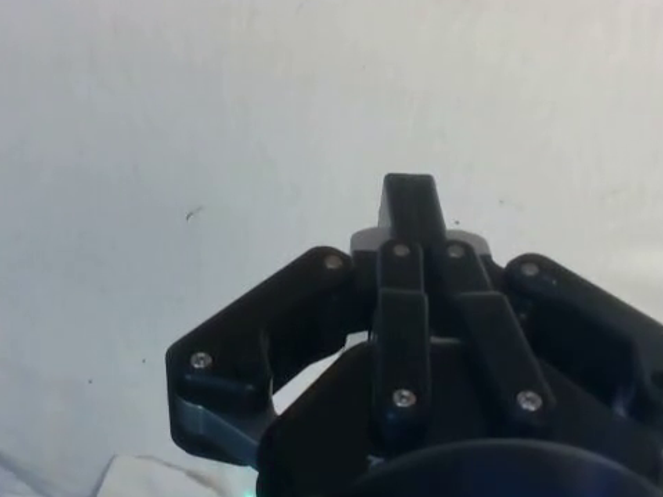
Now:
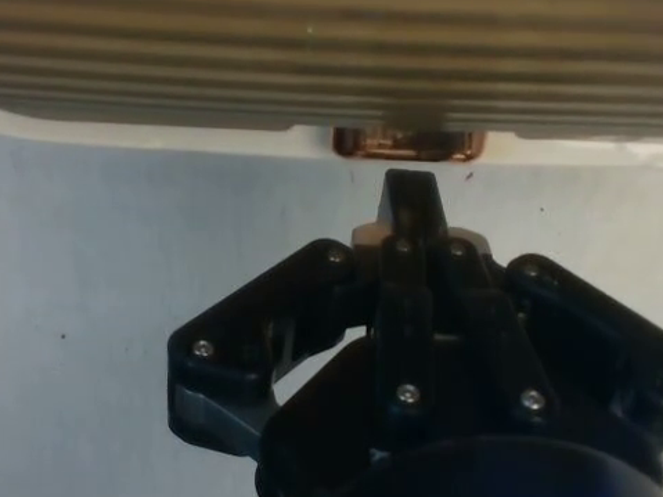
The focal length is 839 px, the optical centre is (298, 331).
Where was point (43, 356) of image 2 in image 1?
out of view
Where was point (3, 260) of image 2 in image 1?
out of view
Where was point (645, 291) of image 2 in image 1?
out of view
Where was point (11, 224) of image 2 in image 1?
out of view
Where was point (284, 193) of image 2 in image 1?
out of view
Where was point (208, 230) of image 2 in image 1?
out of view
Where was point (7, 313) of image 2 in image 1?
out of view
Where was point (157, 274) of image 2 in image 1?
out of view
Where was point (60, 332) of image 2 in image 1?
out of view
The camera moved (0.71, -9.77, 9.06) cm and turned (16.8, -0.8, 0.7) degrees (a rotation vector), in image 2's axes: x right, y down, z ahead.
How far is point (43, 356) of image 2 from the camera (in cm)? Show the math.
Same point in image 1: out of view, so can't triangulate
Estimated depth ≈ 45.5 cm
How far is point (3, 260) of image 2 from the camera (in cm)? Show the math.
Same point in image 1: out of view, so can't triangulate
Estimated depth ≈ 43.1 cm
